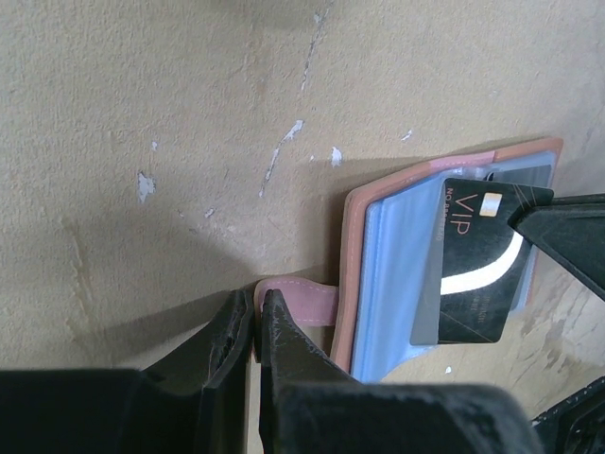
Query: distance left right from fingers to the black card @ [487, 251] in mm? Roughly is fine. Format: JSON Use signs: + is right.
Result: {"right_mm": 108}
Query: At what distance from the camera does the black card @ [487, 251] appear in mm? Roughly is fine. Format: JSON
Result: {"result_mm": 195}
